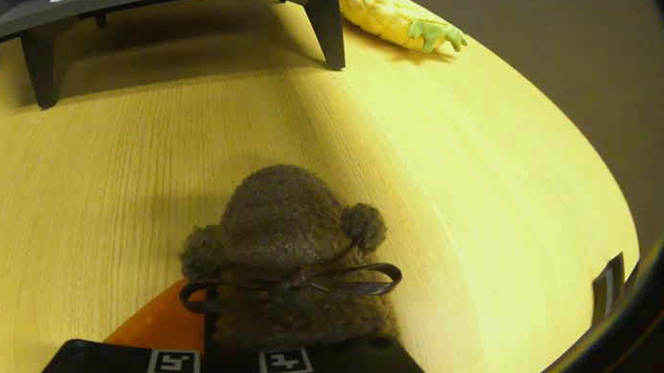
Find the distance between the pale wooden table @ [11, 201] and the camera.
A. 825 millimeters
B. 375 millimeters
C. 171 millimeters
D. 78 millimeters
C. 171 millimeters
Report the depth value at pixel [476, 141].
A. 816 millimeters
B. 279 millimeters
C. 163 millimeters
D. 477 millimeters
B. 279 millimeters
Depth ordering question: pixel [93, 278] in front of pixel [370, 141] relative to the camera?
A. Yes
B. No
A. Yes
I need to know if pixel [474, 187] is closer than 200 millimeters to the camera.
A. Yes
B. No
B. No
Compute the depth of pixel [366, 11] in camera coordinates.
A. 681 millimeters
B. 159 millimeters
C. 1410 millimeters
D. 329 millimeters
D. 329 millimeters
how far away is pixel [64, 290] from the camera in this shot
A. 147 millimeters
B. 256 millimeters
A. 147 millimeters
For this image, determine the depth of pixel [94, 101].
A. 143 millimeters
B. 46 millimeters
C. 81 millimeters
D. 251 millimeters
D. 251 millimeters
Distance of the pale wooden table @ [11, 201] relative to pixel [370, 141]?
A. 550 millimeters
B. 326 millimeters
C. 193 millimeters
B. 326 millimeters
